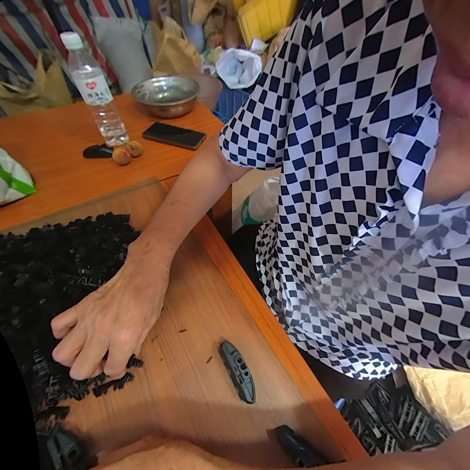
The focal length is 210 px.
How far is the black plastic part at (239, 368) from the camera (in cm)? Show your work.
Opposite edges: (224, 340), (253, 403)
Real size ≈ 8.7 cm
Size in the image = sqrt((253 - 224)^2 + (403 - 340)^2) = 69 px
Depth = focal length * real size / size in the image = 210 * 8.7 / 69 = 26.5 cm
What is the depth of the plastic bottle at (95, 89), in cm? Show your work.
Opposite edges: (66, 32), (122, 144)
Real size ≈ 28.0 cm
Size in the image = sqrt((122 - 66)^2 + (144 - 32)^2) = 125 px
Depth = focal length * real size / size in the image = 210 * 28.0 / 125 = 47.0 cm
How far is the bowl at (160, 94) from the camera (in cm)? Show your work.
Opposite edges: (130, 93), (198, 93)
Real size ≈ 21.5 cm
Size in the image = 198 - 130 = 68 px
Depth = focal length * real size / size in the image = 210 * 21.5 / 68 = 66.4 cm
